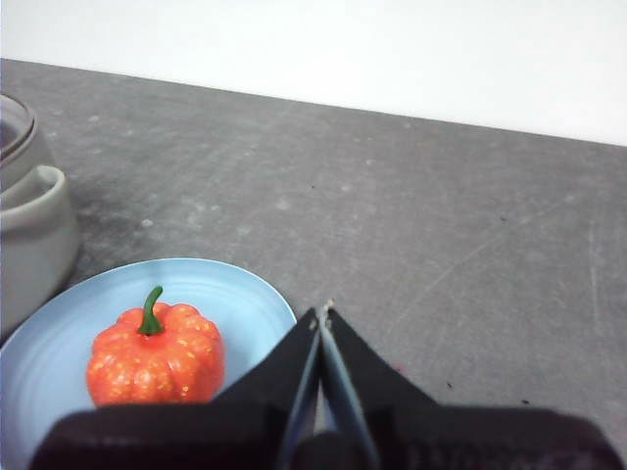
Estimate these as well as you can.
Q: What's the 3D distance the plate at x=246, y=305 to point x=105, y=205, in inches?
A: About 9 inches
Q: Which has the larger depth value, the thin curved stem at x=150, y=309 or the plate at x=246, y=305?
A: The plate
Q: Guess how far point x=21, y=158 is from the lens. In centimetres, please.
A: About 30 centimetres
